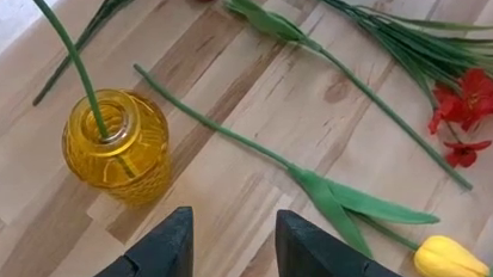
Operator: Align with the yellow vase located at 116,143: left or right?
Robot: left
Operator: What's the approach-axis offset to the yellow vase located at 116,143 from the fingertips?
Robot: about 5.3 inches
